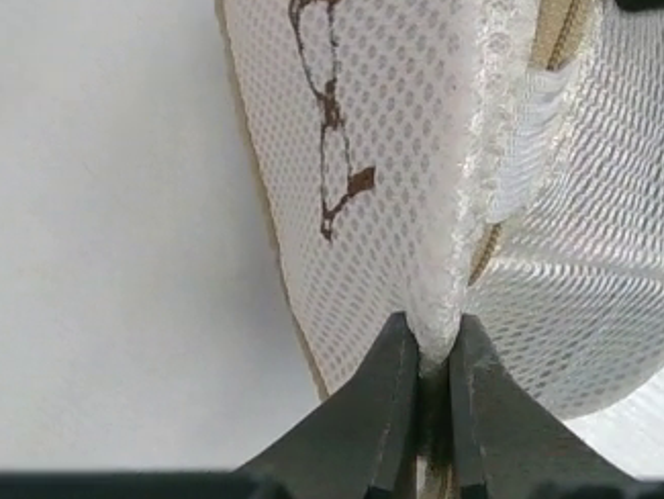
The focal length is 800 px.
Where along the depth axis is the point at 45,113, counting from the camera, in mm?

approx. 319 mm

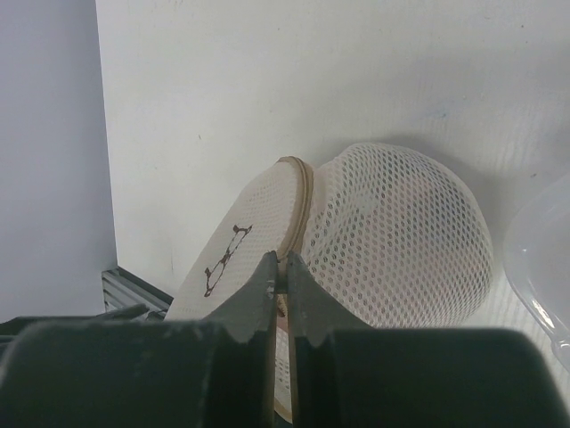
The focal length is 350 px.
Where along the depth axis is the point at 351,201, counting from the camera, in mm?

approx. 199 mm

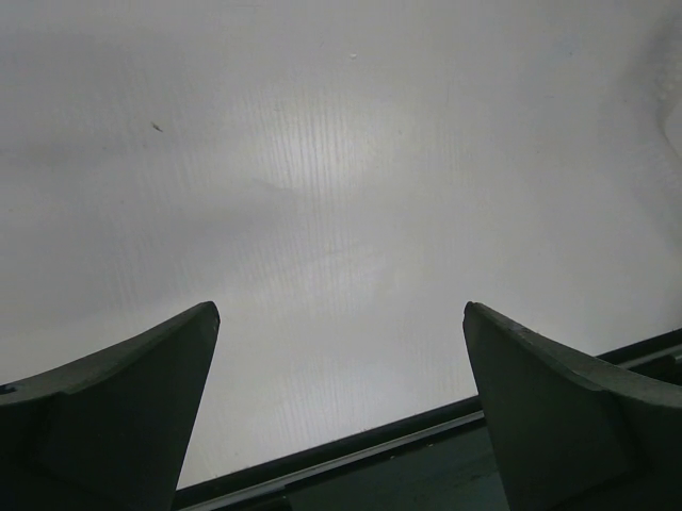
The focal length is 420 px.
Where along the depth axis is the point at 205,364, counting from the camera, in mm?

approx. 137 mm

